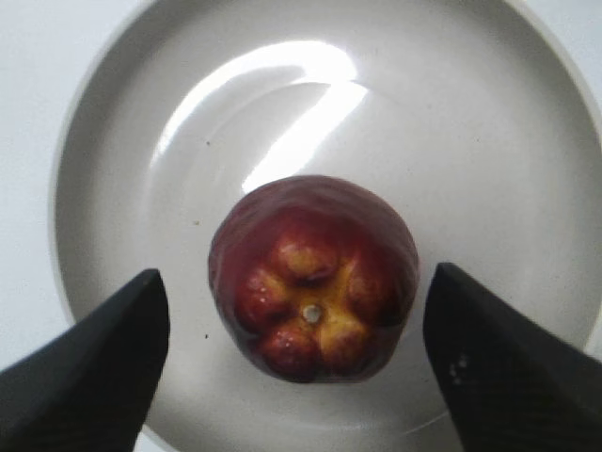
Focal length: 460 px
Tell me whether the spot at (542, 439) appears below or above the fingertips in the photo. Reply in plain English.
In the photo, the spot at (542, 439) is below the fingertips.

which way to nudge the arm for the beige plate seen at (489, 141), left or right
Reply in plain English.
Horizontally, the beige plate seen at (489, 141) is offset from the gripper to the right.

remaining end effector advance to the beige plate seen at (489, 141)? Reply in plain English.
The beige plate seen at (489, 141) lies ahead of the gripper tips, along the gripper axis, by 61 mm.

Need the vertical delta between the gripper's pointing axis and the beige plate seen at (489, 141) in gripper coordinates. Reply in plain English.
Aligning the fingers with the beige plate seen at (489, 141), as seen in the wrist camera, takes a vertical move of 26 mm up.

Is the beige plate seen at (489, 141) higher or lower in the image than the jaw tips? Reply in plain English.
In the image, the beige plate seen at (489, 141) appears higher than the jaw tips.

